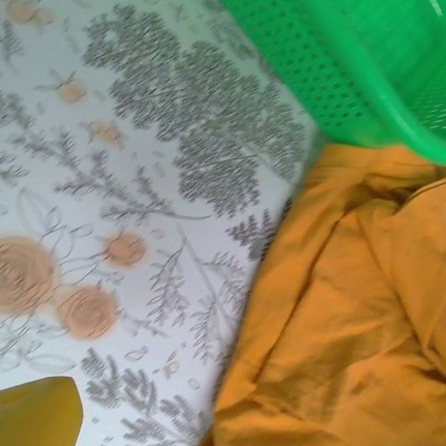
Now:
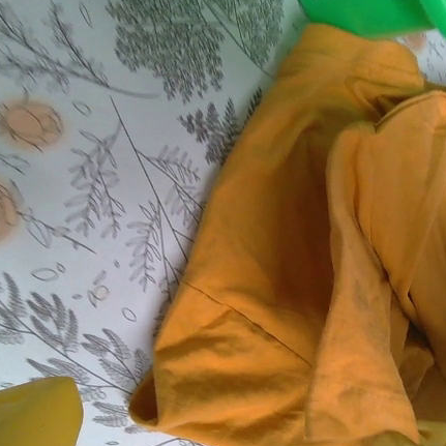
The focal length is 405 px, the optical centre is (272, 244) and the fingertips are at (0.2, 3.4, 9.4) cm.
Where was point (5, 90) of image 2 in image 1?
[109, 229]
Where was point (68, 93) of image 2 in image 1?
[149, 225]
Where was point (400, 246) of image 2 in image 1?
[422, 310]
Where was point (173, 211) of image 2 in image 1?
[225, 301]
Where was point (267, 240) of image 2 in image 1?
[302, 318]
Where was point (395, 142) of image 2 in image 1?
[414, 221]
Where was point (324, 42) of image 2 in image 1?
[341, 157]
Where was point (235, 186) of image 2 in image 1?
[273, 277]
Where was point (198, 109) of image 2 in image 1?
[241, 221]
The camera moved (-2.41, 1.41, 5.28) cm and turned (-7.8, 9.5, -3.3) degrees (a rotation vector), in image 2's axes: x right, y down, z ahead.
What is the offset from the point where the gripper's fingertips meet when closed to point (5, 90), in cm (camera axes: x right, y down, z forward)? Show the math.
Same point in image 1: (109, 229)
Lens distortion: small
With the camera's turn undone = (109, 229) rotated by (7.8, -9.5, 3.3) degrees = (24, 157)
Shift in y = 157 − 90 = 67 px
Pixels from centre = 157 − 244 = -87 px
Depth = (focal length × move down − pixels from centre × move ahead) / shift = (405 × 1.41 − (-87) × 5.28) / 67 = (571.05 − (-459.36)) / 67 = 1030.41 / 67 = 15.4 cm
Right of the camera ≈ -10.3 cm
Down from the camera ≈ -6.0 cm
From the fingertips = (right, down, depth) − fingertips = (-10.3, -6.0, 15.4) − (0.2, 3.4, 9.4) = (-10.5, -9.4, 6.0) cm
Between the fingers? no
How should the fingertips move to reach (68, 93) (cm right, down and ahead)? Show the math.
Same point in image 1: (149, 225)
Lens distortion: small
With the camera's turn undone = (149, 225) rotated by (7.8, -9.5, 3.3) degrees = (71, 156)
Shift in y = 156 − 93 = 63 px
Pixels from centre = 156 − 244 = -88 px
Depth = (focal length × move down − pixels from centre × move ahead) / shift = (405 × 1.41 − (-88) × 5.28) / 63 = (571.05 − (-464.64)) / 63 = 1035.69 / 63 = 16.4 cm
Right of the camera = (x − centre x) × depth / focal length = (68 − 272) × 16.4 / 405 = -8.3 cm
Down from the camera = (y − centre y) × depth / focal length = (93 − 244) × 16.4 / 405 = -6.1 cm
From the fingertips = (right, down, depth) − fingertips = (-8.3, -6.1, 16.4) − (0.2, 3.4, 9.4) = (-8.5, -9.5, 7.0) cm
Between the fingers? no
